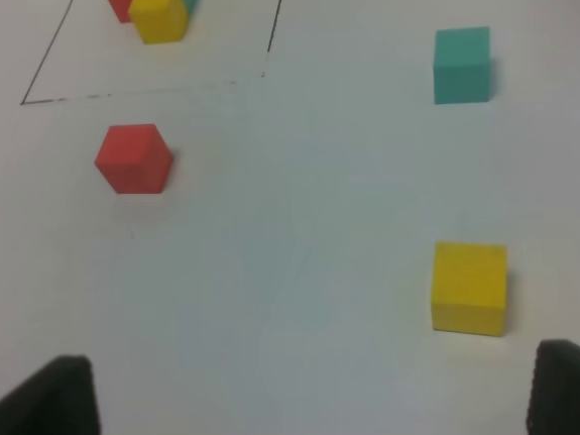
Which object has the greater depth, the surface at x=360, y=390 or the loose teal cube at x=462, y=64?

loose teal cube at x=462, y=64

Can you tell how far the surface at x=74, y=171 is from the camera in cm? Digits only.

53.6

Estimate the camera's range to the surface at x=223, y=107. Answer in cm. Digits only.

54.5

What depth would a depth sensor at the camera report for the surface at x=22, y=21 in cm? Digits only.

70.8

